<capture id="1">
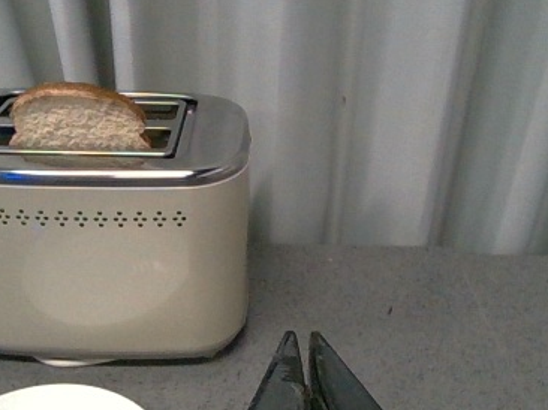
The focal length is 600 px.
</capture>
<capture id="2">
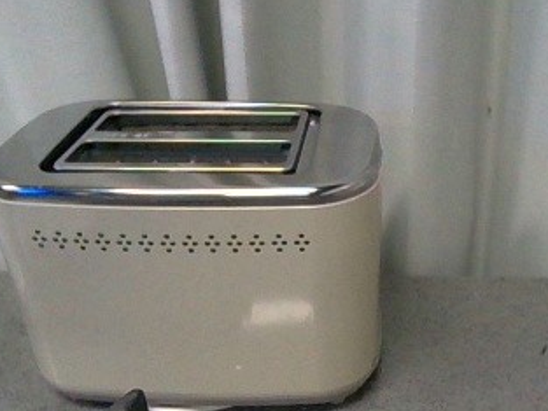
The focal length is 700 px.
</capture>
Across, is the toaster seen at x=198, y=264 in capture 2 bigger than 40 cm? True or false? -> False.
